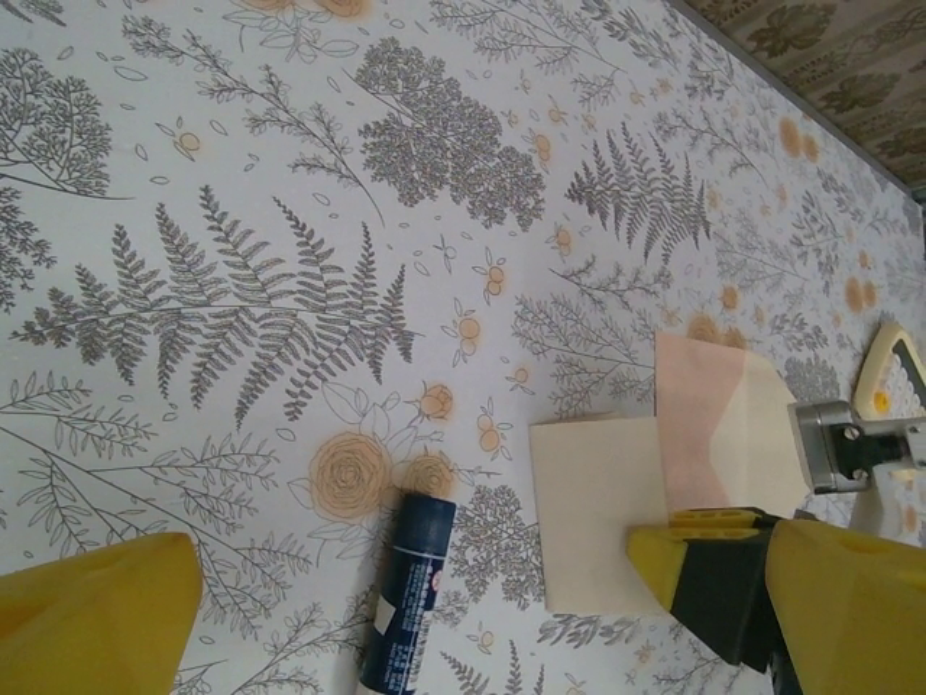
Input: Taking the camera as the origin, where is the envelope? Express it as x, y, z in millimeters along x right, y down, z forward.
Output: (181, 49, 420)
